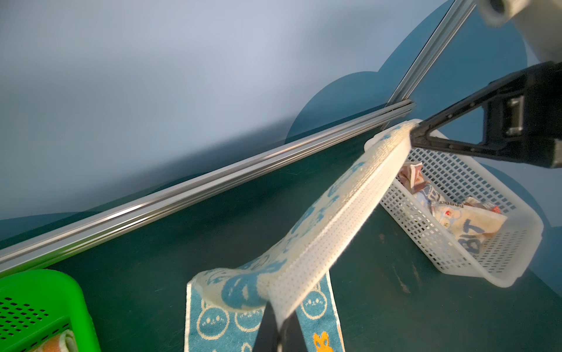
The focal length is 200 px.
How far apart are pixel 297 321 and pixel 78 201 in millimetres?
381

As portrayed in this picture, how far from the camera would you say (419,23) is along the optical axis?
42.7 cm

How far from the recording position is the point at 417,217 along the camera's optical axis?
1.326 feet

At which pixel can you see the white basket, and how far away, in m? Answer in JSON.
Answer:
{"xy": [456, 253], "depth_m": 0.363}

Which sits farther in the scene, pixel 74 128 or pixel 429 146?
pixel 74 128

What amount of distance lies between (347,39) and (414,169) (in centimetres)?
33.8

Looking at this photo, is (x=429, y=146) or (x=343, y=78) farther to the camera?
(x=343, y=78)

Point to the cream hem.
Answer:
(319, 232)

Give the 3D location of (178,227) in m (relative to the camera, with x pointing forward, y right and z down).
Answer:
(0.377, -0.190, 0.074)

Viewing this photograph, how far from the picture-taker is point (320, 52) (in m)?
0.343

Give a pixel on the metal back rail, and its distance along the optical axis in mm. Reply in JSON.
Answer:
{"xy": [213, 185], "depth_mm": 366}

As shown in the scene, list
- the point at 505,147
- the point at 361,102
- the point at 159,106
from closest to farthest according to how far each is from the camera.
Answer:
the point at 505,147, the point at 159,106, the point at 361,102

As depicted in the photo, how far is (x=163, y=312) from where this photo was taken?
1.015ft

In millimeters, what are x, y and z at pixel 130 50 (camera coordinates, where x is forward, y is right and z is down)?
(201, -152, -129)

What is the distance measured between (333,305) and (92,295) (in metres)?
0.395

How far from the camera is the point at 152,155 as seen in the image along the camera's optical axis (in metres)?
0.312

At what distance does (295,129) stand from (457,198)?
0.449 metres

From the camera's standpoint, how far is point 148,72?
0.225m

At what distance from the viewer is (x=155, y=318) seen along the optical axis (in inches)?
11.96

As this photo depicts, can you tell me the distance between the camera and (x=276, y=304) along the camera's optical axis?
0.265 feet
